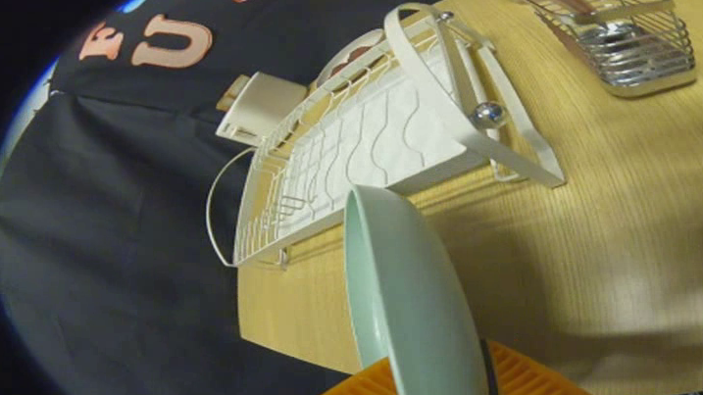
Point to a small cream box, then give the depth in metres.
(261, 106), 0.616 m
